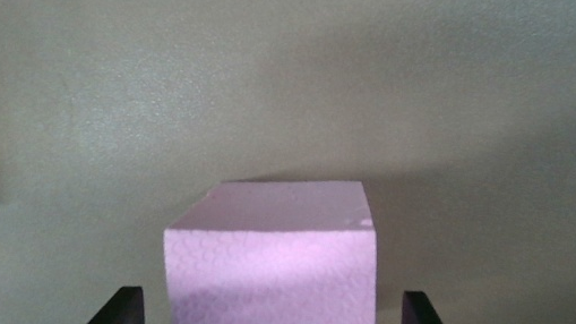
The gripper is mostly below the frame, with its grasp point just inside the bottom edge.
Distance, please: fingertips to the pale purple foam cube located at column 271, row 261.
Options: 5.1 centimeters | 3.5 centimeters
5.1 centimeters

